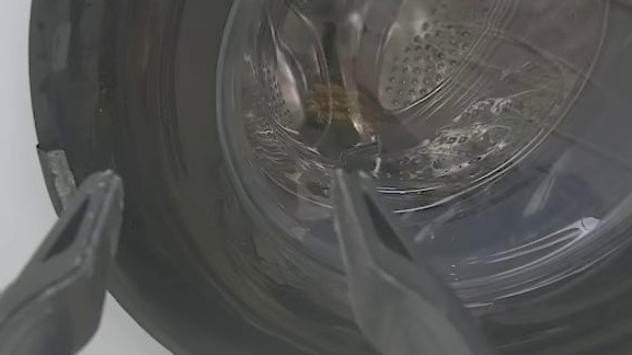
The surface at 586,58 appears at a camera distance of 15.3 inches.
The surface at 232,4 appears at a camera distance of 11.2 inches.
The surface at 559,322 appears at a camera distance of 16.2 inches.
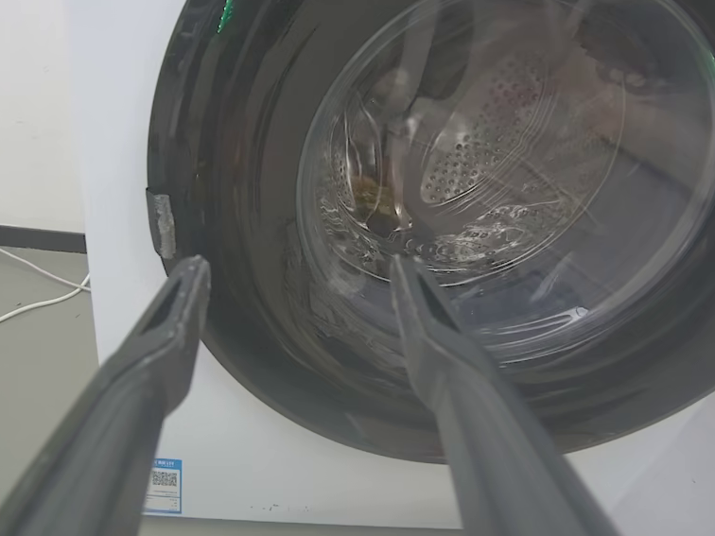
The surface at 351,14 appears at a camera distance of 10.5 inches.
The surface at 382,406 appears at a camera distance of 16.8 inches.
The surface at 341,424 appears at a camera distance of 16.9 inches.
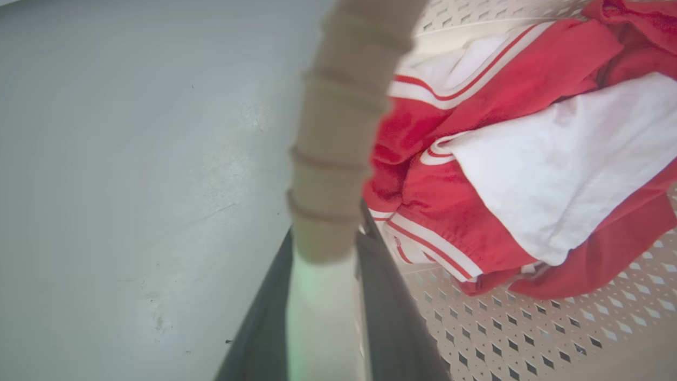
The surface at 254,122 appears at a camera distance of 11.8 inches.
The surface at 497,149 appears at a camera distance of 6.2 inches.
The surface at 527,285 appears at a camera distance of 7.9 inches.
